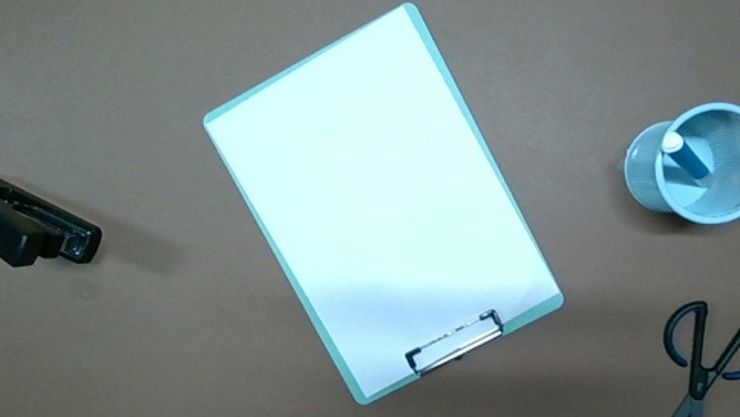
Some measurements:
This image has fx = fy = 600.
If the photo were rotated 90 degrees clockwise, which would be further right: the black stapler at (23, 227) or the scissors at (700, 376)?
the black stapler

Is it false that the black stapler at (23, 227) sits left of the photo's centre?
no

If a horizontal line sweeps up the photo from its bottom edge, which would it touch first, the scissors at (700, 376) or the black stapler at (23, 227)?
the scissors

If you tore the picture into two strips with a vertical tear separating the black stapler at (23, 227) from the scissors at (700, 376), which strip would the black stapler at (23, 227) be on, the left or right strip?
left

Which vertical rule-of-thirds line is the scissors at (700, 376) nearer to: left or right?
right

